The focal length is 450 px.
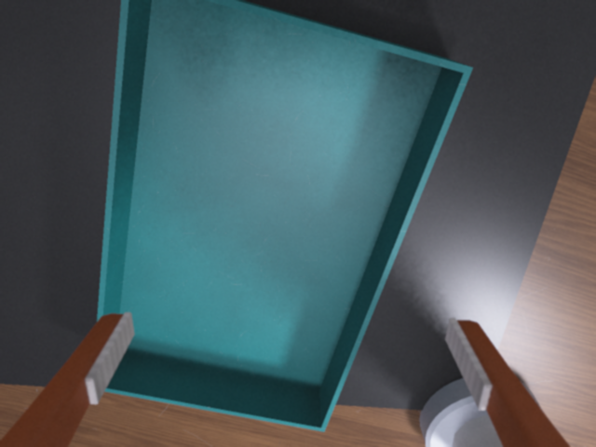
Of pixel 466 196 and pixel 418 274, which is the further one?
pixel 418 274

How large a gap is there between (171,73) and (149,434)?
285 millimetres

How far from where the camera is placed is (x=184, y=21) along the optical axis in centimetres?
22.5

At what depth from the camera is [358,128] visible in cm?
24.8

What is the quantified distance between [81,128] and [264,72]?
10.9cm

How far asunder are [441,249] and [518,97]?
0.098 metres

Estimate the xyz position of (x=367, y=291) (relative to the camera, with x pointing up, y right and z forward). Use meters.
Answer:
(-0.041, 0.042, 0.273)

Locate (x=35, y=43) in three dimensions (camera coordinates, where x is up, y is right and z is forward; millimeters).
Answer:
(93, -136, 233)

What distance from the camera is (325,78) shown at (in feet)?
0.777

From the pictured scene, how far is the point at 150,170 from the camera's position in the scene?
0.852ft

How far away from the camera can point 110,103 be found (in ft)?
0.807

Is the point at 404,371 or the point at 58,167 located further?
the point at 404,371

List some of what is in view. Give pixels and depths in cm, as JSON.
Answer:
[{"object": "tray", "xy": [259, 199], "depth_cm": 26.7}]

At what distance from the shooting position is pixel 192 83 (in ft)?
0.781

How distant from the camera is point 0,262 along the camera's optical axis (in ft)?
0.954

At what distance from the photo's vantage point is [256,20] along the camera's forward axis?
22.5 cm

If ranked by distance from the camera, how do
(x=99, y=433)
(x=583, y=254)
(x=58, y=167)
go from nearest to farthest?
(x=58, y=167), (x=583, y=254), (x=99, y=433)

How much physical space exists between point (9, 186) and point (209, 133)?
0.416 ft
